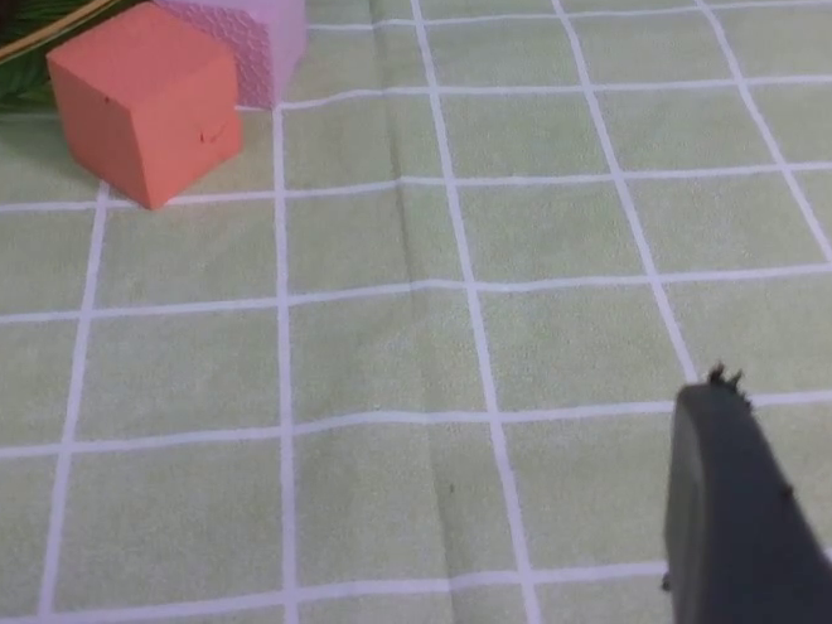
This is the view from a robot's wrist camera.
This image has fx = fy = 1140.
To tow the green checked cloth near (730, 111) further from the centre of the photo, which side of it should the rope be tied to, right or left?
right
Is the orange cube near (143, 73) lost if only the left half of the frame is kept?
no
Would it be wrong to say the part of the green checked cloth near (730, 111) is in the left half of the picture?
yes
